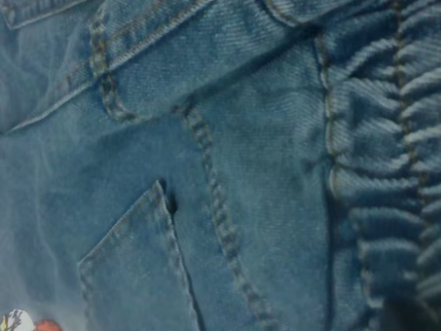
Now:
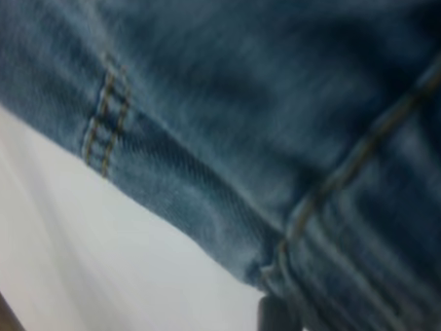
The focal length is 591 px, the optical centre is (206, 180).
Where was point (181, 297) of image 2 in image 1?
out of view
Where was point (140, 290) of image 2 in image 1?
out of view
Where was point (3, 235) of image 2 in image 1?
out of view
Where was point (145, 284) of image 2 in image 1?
out of view
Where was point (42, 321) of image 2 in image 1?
out of view
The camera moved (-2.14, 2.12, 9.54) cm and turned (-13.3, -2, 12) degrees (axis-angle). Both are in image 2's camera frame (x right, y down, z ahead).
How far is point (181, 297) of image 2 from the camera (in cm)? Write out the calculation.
In image 1: out of view, so can't triangulate
Depth by eye ≈ 31.7 cm
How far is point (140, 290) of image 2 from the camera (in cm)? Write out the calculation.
In image 1: out of view, so can't triangulate
Depth by eye ≈ 36.2 cm
